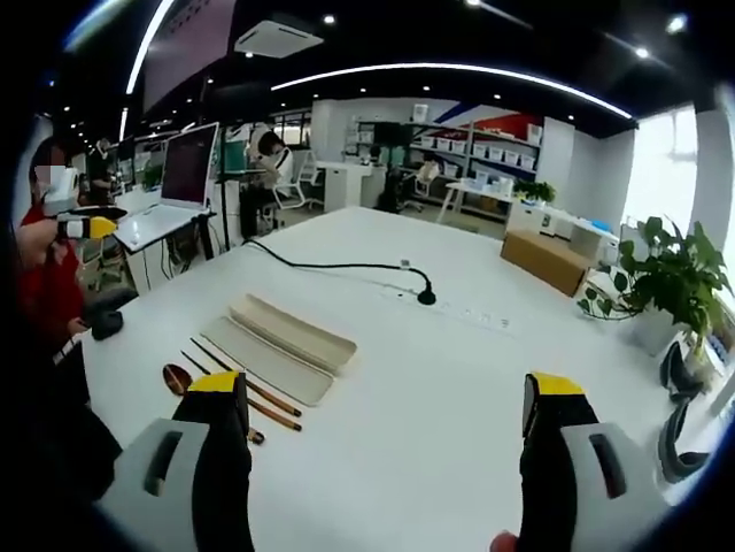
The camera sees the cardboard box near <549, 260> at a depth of 60 centimetres.
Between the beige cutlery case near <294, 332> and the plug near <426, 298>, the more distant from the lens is the plug.
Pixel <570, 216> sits 248 centimetres from the camera.
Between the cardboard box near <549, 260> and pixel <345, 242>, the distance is 62 centimetres.
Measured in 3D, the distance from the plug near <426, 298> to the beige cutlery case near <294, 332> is 26 centimetres.
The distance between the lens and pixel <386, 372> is 31 centimetres.
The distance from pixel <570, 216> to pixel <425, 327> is 332 centimetres.
